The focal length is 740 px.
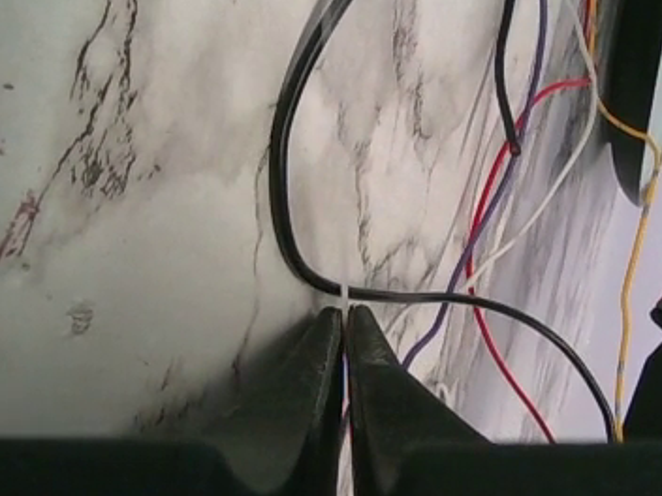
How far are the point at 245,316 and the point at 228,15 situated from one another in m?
0.05

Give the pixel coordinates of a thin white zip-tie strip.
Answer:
[345,295]

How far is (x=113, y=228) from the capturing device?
0.09 m

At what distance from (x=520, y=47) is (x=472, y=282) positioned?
0.08 meters

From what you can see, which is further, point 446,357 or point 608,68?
point 608,68

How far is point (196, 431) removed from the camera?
11.9 centimetres

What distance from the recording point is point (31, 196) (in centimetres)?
8.0

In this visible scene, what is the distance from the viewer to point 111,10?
0.276ft

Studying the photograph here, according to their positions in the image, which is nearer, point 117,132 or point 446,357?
point 117,132

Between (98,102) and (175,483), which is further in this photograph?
(98,102)

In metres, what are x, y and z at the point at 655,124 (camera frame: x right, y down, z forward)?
(0.209, -0.079, 0.465)

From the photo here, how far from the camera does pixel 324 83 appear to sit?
130mm

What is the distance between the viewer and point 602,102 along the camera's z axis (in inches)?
15.57

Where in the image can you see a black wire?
(284,139)

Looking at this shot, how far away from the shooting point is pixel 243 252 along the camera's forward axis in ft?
0.39

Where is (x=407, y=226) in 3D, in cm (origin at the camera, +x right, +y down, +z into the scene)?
(1.9, -0.5, 18.1)

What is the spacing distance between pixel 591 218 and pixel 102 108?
0.42 meters

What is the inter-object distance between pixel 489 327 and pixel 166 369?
0.644 ft

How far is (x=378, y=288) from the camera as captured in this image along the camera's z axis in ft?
0.57
